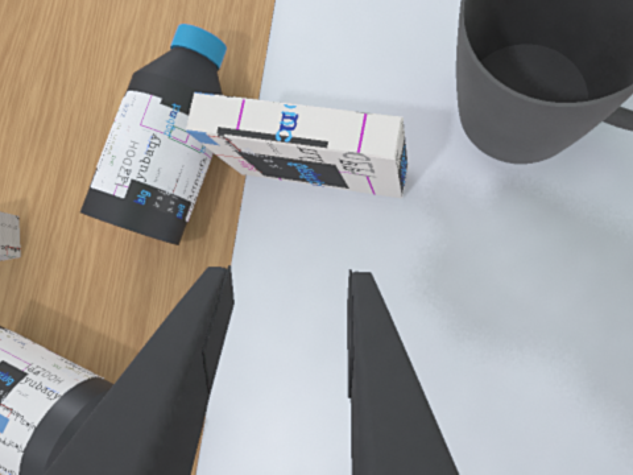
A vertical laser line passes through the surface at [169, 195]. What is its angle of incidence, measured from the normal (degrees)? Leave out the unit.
59
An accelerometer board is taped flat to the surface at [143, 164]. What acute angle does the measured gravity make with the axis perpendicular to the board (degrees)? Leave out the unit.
21
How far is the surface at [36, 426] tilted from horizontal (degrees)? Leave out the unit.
18
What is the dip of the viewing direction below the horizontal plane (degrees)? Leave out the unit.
76
